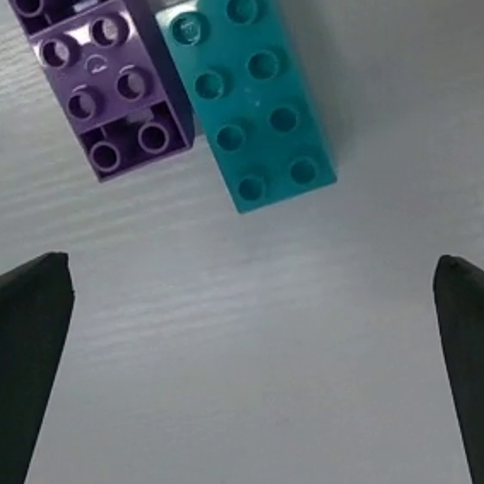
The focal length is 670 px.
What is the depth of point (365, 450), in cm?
25.2
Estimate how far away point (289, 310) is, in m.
0.23
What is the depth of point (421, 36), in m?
0.20
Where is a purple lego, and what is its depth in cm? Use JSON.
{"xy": [81, 9], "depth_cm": 18.8}
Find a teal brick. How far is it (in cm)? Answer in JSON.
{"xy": [230, 43], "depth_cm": 18.6}
